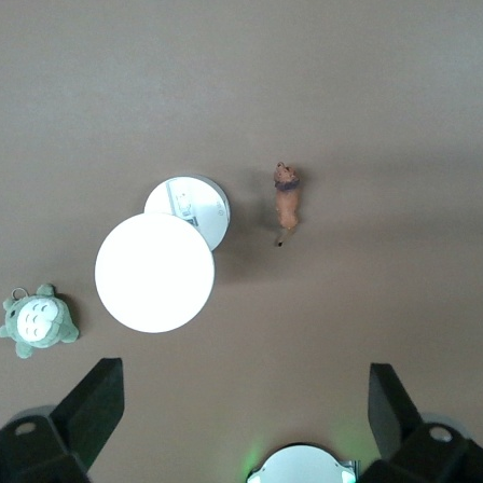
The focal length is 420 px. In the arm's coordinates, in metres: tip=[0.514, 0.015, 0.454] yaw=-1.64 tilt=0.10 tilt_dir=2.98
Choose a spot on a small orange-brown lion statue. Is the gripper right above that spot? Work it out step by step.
Small orange-brown lion statue: pixel (287, 180)
Where the gripper would land: (268, 212)
Offset right in the picture ≈ 0.026 m
Offset up in the picture ≈ 0.053 m
Picture right, in the arm's axes = (cos(yaw), sin(yaw)) = (cos(-1.64), sin(-1.64)) = (-0.069, -0.998)
Picture up, in the arm's axes = (-sin(yaw), cos(yaw)) = (0.998, -0.069)
Move = offset right · picture right + offset up · picture up = 0.026 · (-0.069, -0.998) + 0.053 · (0.998, -0.069) = (0.051, -0.030) m
New position = tip + move = (0.514, 0.015) + (0.051, -0.030) = (0.565, -0.015) m
Length of the move = √(0.051² + (-0.030)²) = 0.059 m
Lined up (within 0.02 m)? 0.059 ≥ 0.02, so no
